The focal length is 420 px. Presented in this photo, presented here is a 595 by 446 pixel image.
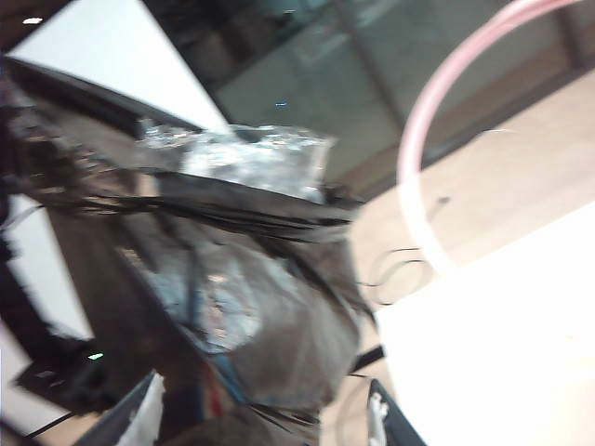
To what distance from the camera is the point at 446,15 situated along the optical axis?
8.212 feet

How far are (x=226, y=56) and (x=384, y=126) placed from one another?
108.9 cm

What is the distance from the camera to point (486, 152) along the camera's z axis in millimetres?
2481

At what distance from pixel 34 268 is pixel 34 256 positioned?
30 millimetres

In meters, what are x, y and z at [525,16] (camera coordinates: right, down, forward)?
(0.178, -0.164, 0.338)

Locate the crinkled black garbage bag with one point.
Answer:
[252,268]

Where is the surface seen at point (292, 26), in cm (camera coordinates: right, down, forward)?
(-6.3, -117.0, 254.3)

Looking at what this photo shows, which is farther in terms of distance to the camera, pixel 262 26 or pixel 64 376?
pixel 262 26

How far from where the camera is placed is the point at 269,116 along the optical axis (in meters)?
2.717

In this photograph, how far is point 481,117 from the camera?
2.727m

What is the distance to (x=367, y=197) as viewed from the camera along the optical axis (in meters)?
2.898

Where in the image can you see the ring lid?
(410, 160)

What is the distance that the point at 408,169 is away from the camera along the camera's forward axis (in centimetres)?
37.8

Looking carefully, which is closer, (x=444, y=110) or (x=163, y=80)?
(x=163, y=80)

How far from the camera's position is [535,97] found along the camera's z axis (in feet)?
8.601

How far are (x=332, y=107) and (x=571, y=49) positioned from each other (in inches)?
58.66

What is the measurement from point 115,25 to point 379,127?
208.2 centimetres

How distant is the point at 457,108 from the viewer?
270.8cm

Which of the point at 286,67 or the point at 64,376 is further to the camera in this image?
the point at 286,67
